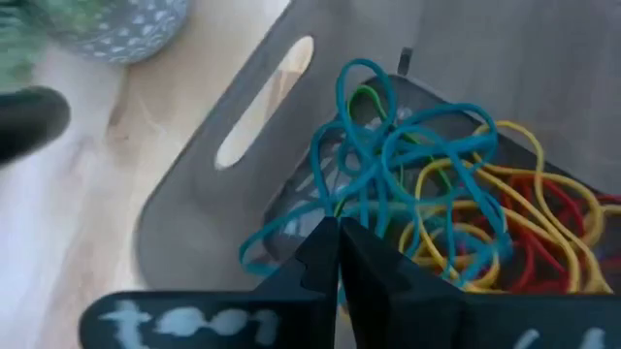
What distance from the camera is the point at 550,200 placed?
0.458ft

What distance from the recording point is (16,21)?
0.392 ft

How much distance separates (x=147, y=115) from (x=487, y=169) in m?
0.195

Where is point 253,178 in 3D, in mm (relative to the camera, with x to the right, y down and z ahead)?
(-33, 1, 176)

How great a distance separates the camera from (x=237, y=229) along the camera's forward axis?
0.565 ft

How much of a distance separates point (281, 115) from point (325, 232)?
103 millimetres

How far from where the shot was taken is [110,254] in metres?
0.187

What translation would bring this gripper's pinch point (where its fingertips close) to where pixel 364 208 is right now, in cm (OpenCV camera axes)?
(1.5, -0.4, 4.3)

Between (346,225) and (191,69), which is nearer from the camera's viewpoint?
(346,225)

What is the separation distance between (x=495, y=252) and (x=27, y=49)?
0.693 feet

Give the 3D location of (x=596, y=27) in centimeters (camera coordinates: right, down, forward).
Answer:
(14.1, -7.5, 15.5)

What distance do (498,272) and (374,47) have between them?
0.130 m

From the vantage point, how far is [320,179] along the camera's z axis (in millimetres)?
168

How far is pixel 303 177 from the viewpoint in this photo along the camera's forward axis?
17.0 centimetres

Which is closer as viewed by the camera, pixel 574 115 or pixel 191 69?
pixel 574 115

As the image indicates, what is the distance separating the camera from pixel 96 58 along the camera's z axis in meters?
0.175

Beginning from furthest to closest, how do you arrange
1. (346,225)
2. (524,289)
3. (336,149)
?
(336,149), (524,289), (346,225)

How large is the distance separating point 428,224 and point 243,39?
0.493 feet

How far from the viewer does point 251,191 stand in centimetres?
17.5

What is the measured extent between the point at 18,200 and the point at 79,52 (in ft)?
0.373

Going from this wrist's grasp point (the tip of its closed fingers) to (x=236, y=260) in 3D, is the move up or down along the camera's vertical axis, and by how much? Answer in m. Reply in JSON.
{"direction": "down", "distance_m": 0.025}

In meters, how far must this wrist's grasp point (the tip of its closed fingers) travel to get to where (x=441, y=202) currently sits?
0.061

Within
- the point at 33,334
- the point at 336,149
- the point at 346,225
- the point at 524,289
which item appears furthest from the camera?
the point at 33,334

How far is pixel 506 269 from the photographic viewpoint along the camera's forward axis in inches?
5.41

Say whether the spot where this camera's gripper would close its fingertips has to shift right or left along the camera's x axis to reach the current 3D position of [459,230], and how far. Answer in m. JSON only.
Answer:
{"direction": "right", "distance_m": 0.056}

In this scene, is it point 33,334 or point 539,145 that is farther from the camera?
point 33,334

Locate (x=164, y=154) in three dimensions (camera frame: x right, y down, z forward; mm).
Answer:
(-90, -14, 190)
